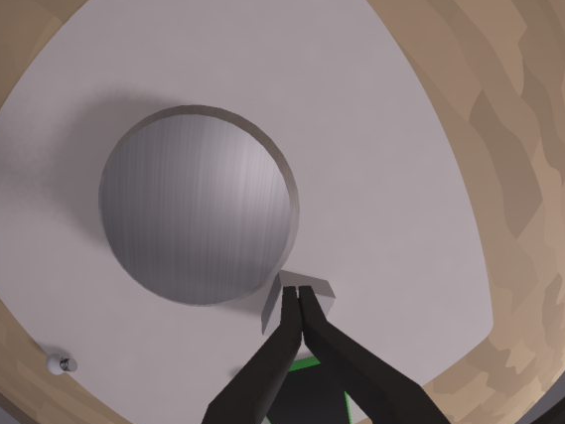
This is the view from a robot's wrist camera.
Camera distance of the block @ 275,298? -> 5.1 inches
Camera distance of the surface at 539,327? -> 8.4 inches
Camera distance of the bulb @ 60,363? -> 5.4 inches
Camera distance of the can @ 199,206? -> 3.7 inches
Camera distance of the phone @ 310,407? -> 6.7 inches
